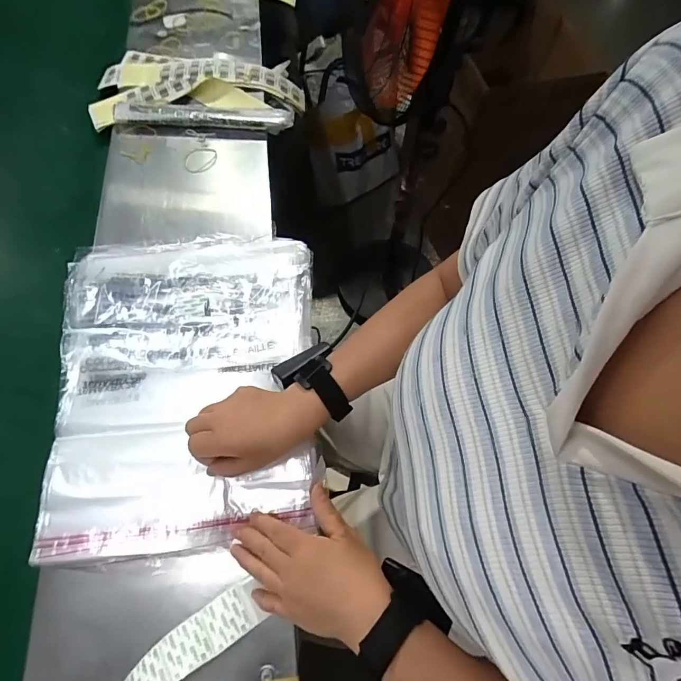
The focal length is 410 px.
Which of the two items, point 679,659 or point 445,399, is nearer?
point 679,659

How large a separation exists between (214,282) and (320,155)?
107.0 centimetres

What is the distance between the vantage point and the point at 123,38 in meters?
0.721

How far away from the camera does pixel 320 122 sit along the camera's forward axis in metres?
1.313

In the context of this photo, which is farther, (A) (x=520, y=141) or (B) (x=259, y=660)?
(A) (x=520, y=141)

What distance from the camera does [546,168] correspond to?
9.83 inches

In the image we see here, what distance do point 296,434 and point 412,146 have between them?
58.73 inches

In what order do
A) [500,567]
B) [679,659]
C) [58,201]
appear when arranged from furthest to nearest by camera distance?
1. [58,201]
2. [500,567]
3. [679,659]

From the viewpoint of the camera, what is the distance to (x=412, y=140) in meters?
1.562

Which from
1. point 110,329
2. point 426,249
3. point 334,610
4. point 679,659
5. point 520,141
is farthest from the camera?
point 426,249

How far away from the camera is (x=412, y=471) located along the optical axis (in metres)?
0.233

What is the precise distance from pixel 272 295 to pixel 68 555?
0.327 m

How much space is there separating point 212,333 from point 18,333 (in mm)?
269

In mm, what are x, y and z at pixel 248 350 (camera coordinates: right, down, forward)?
(-107, 12, 474)

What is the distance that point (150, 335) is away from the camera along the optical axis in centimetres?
48.1

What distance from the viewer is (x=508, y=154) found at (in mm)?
1263

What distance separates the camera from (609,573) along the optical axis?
0.511ft

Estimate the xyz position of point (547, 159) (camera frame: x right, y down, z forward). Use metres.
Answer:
(0.126, -0.110, 0.248)

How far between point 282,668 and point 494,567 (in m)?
0.292

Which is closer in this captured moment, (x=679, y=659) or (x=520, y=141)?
(x=679, y=659)

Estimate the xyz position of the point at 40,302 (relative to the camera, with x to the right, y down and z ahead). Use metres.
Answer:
(-0.410, -0.052, 0.558)

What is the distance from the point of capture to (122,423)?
0.442 metres

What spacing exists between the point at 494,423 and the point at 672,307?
0.284ft
